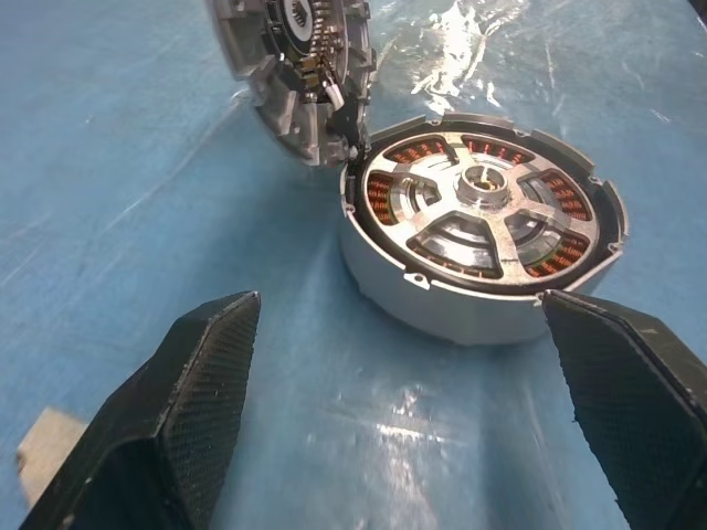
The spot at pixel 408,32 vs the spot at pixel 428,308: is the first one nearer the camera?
nope
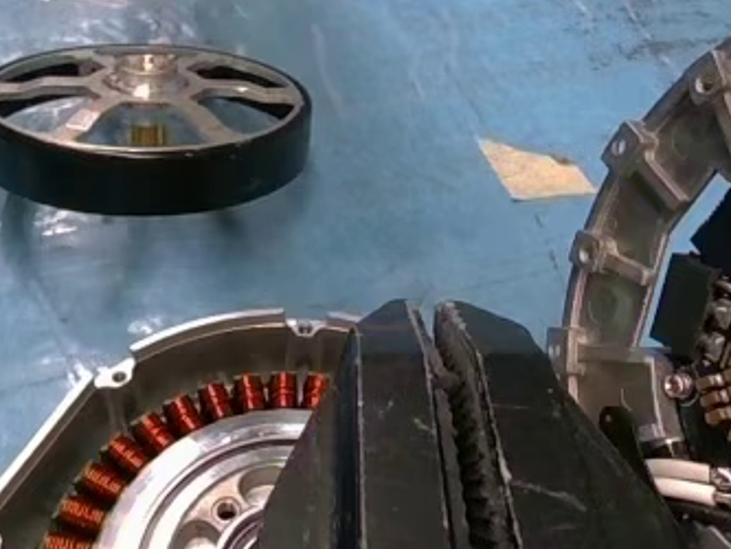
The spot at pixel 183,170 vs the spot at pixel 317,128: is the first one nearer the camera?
yep
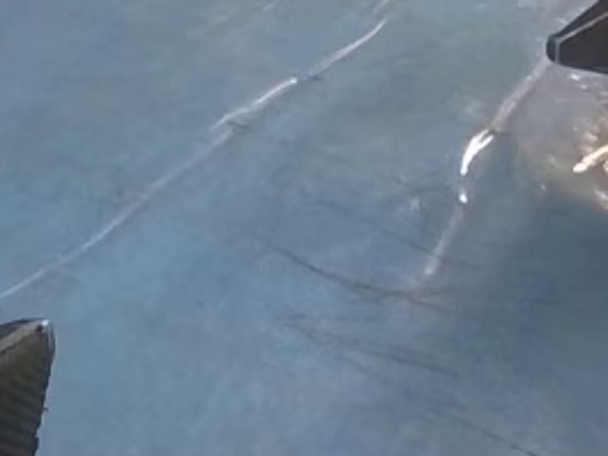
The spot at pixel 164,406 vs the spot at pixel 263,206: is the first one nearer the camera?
yep
